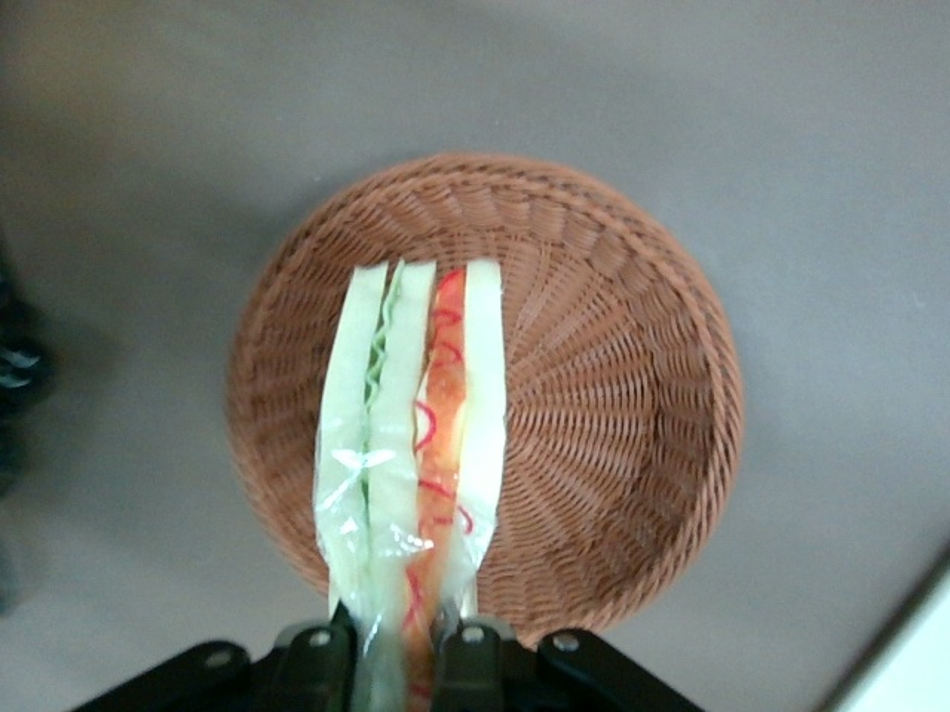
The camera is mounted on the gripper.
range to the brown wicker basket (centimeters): 35
